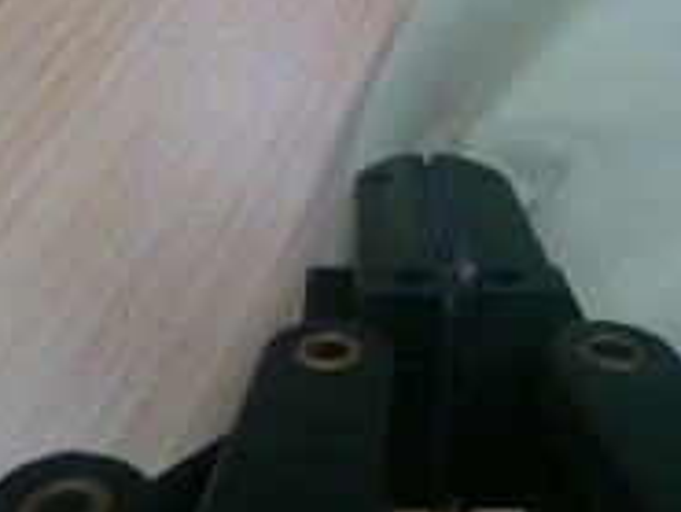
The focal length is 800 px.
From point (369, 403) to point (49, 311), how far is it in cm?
6.6

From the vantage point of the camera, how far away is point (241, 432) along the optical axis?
0.06m

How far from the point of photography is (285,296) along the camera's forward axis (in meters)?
0.11

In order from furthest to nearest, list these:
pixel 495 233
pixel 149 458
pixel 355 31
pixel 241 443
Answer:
pixel 355 31 > pixel 149 458 > pixel 495 233 > pixel 241 443

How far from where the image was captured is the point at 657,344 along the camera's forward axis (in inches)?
2.82

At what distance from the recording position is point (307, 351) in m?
0.07

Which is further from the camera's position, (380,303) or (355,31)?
(355,31)

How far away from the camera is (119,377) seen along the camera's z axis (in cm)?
11.0

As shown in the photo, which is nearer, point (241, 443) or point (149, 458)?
point (241, 443)

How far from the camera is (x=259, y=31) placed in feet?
0.44

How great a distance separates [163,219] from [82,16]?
0.143 feet

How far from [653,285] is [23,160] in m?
0.09

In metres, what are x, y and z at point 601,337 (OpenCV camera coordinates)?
(0.024, 0.007, 0.073)

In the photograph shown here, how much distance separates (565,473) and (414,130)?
5.3cm

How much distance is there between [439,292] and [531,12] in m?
0.06

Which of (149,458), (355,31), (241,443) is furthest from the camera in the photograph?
(355,31)

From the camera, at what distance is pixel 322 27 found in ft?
0.43

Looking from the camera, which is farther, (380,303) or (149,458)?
(149,458)

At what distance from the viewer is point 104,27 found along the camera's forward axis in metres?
0.14

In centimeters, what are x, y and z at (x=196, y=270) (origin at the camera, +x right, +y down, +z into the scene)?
(-2.1, 0.2, 11.6)

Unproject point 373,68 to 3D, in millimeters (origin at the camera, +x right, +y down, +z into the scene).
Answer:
(5, -31, 129)

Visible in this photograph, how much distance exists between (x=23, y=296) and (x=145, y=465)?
0.03 meters

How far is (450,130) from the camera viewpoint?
0.349ft
